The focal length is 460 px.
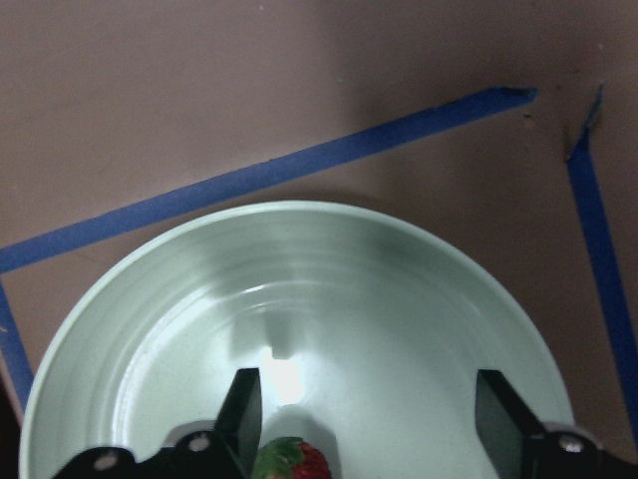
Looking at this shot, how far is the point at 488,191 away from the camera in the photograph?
18.4 cm

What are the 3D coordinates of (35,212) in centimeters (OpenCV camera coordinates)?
(-11.6, -1.2, 18.7)

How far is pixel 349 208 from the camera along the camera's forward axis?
158 mm

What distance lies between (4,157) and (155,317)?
0.09 m

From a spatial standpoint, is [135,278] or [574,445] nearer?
[574,445]

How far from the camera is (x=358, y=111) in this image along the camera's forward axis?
0.599ft

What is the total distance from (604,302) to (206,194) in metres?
0.17

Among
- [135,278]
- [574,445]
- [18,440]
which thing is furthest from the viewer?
[18,440]

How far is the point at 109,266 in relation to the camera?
189 millimetres

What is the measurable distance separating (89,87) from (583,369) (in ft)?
0.75

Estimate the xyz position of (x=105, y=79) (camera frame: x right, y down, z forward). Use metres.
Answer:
(-0.086, -0.064, 0.184)

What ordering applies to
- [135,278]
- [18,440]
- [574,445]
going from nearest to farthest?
[574,445] → [135,278] → [18,440]

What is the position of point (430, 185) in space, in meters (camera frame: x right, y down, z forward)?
(0.043, -0.022, 0.184)

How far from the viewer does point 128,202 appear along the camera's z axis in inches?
7.34

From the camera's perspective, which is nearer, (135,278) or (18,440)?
(135,278)

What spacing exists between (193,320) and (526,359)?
0.13 m

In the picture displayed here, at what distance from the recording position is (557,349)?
0.19m

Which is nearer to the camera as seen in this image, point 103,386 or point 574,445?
point 574,445

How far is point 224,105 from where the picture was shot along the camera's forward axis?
18.3cm

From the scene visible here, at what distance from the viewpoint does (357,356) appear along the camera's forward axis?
18.5 cm

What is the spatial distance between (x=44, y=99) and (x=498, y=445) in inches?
8.06

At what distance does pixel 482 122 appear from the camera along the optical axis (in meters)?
0.18
